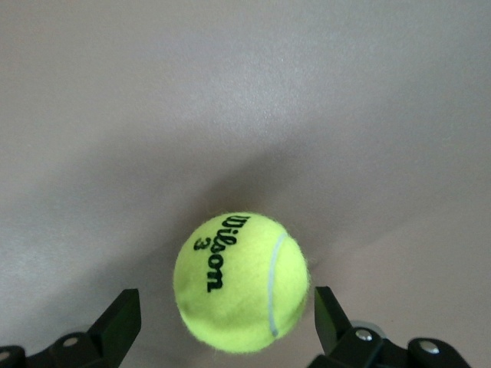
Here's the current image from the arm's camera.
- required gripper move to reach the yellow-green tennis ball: 0.8 centimetres right, 2.5 centimetres up, 3.2 centimetres back
